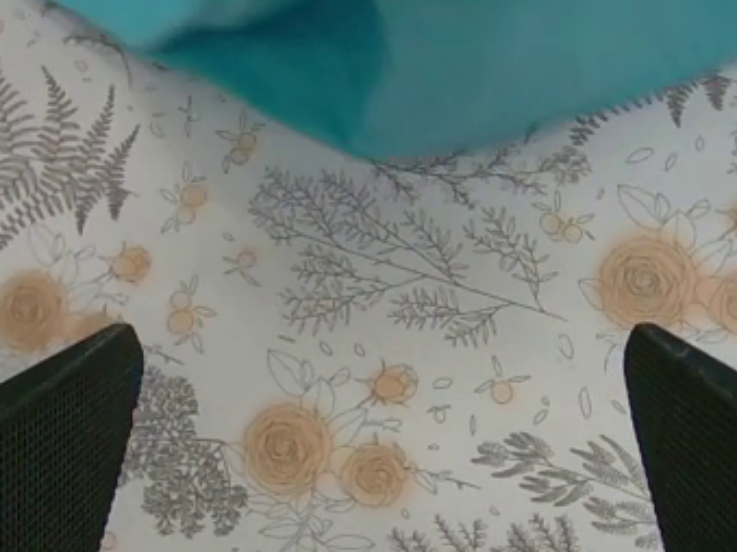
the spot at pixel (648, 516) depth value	13.6 in
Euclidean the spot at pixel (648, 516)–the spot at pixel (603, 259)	4.2 in
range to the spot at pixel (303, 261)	15.6 in
